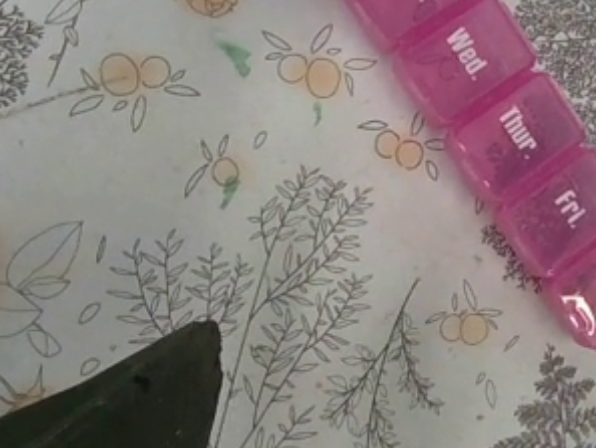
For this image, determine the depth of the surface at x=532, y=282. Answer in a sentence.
I'd say 25.6cm.

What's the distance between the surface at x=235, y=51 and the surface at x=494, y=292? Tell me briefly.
Estimated: 11.3cm.

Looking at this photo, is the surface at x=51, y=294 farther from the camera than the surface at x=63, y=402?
Yes

